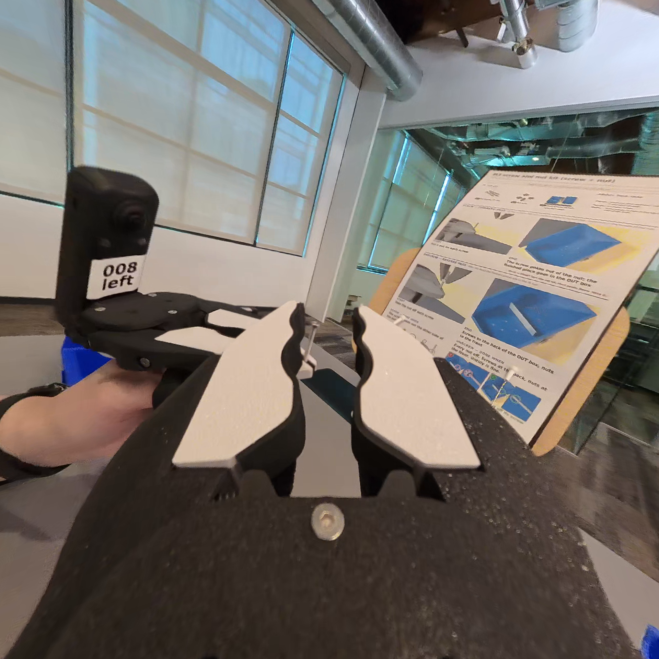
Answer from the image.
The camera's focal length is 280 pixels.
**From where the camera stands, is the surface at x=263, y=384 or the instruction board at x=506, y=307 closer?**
The surface at x=263, y=384.

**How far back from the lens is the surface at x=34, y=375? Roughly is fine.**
Approx. 0.4 m.

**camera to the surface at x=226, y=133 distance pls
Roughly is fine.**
Approx. 2.6 m.

